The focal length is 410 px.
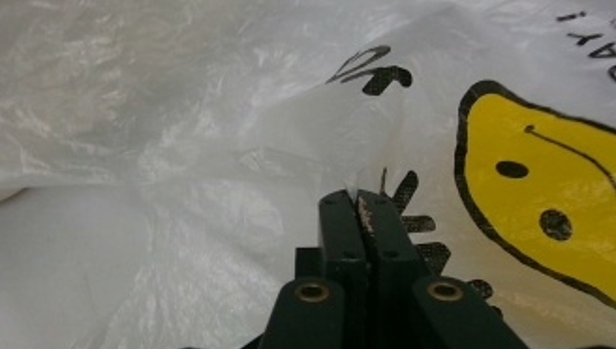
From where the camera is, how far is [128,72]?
214 millimetres

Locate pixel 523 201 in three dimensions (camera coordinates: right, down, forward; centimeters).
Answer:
(9.1, 1.2, 17.1)

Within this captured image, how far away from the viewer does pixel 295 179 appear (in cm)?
19.1

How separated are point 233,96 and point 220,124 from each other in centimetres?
1.9

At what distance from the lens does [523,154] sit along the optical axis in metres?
0.185

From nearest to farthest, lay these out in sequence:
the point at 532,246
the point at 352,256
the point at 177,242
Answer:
1. the point at 352,256
2. the point at 532,246
3. the point at 177,242

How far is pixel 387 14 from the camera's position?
25.2 cm

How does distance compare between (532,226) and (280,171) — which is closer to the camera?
(532,226)

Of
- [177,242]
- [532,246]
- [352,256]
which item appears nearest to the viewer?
[352,256]

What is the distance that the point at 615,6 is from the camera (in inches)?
9.28

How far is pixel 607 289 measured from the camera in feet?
0.470

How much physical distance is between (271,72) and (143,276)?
12.8 cm

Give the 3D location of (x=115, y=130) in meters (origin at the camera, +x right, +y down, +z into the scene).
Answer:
(-0.101, -0.023, 0.216)

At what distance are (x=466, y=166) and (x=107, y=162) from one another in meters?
0.179

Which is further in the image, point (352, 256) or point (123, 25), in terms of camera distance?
point (123, 25)

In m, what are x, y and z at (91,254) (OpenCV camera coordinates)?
(-0.104, 0.039, 0.196)

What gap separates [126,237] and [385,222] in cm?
15.3

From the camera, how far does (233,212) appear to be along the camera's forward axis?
0.194 metres

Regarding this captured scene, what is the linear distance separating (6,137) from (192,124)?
0.086m

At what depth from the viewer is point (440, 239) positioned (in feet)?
0.538

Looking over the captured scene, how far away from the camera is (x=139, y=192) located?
21.0cm

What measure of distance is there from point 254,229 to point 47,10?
13.1 cm
